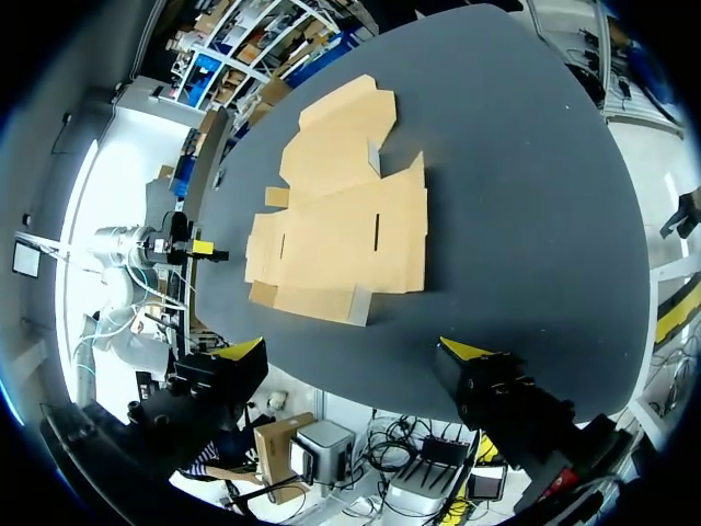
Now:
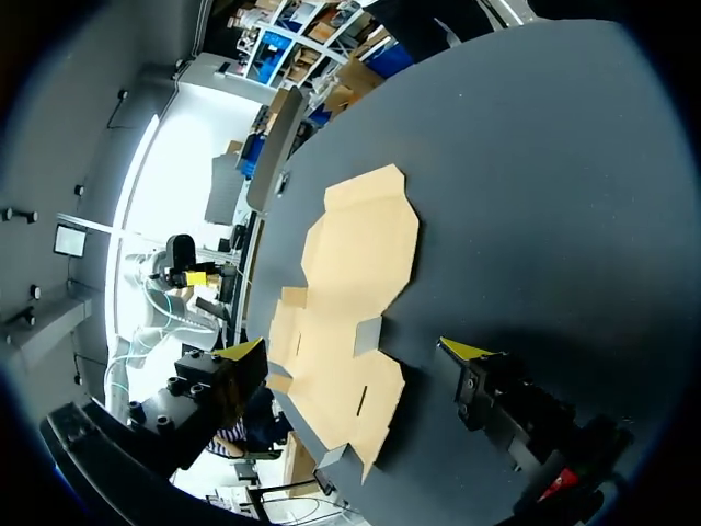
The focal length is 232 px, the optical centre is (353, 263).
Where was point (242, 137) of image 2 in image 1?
[173, 161]
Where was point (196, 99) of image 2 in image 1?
[130, 124]
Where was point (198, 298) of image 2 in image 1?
[146, 314]
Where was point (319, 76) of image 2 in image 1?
[243, 96]
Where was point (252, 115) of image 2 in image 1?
[181, 139]
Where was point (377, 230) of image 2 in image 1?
[289, 164]
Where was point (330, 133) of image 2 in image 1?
[257, 130]
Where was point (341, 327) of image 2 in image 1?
[271, 227]
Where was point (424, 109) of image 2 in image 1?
[315, 98]
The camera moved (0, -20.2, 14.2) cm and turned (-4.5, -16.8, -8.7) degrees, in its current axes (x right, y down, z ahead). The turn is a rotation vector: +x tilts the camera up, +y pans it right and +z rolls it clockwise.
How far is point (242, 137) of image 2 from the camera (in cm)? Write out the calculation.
Match in image 1: (173, 161)
Lens distortion: too large to triangulate
Depth ≈ 282.6 cm
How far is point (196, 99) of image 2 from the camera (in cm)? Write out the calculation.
Match in image 1: (130, 124)
Lens distortion: too large to triangulate
Depth ≈ 225.7 cm
